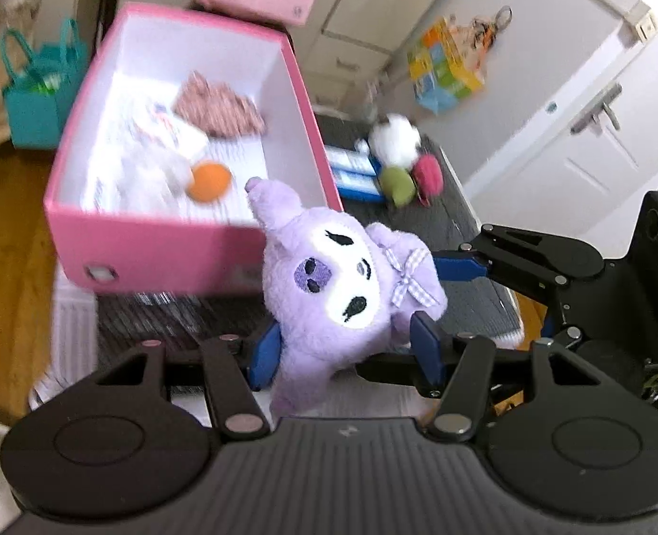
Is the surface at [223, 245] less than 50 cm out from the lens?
yes

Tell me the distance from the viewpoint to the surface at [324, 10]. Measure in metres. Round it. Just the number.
0.95

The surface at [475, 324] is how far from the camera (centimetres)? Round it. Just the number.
43

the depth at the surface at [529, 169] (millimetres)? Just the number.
954

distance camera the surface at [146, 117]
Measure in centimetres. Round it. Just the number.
31

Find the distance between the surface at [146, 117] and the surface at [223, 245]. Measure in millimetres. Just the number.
205

